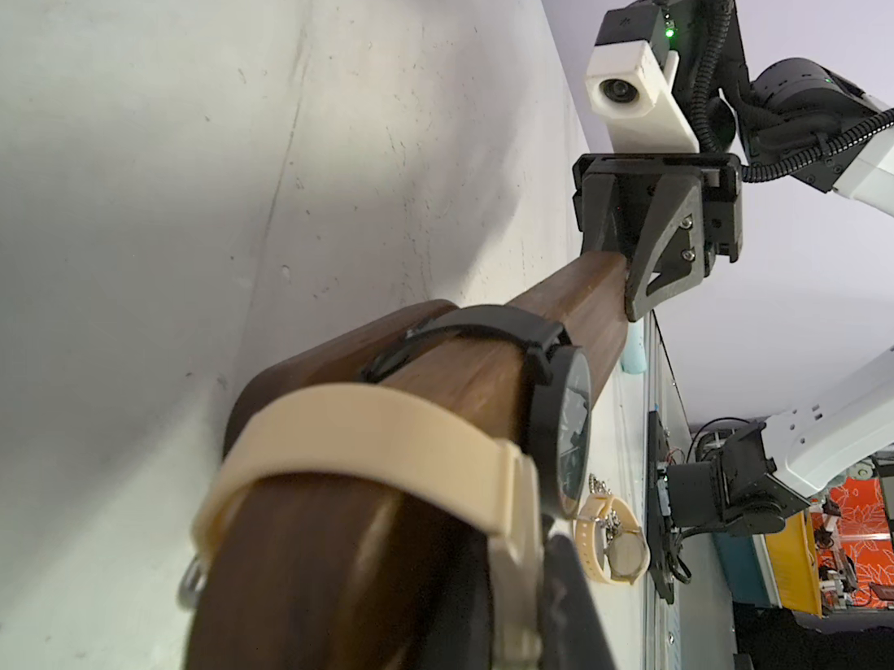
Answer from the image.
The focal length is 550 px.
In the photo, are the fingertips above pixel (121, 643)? yes
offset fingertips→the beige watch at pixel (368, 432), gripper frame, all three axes 2.2 centimetres left, then 3.3 centimetres up, then 0.4 centimetres back
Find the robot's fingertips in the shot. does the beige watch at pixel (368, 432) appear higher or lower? higher
